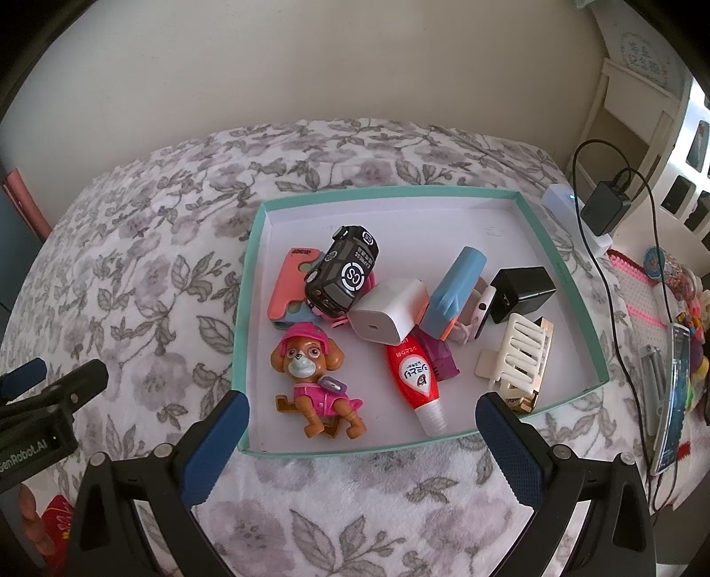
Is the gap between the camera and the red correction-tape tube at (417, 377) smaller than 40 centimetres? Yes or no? Yes.
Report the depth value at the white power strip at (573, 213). 0.25 metres.
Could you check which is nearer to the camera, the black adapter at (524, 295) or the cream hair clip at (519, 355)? The cream hair clip.
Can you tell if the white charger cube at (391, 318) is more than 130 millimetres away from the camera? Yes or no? Yes.
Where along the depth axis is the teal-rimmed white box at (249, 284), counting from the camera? 0.21 metres.
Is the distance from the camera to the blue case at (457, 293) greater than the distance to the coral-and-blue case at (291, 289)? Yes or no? No.
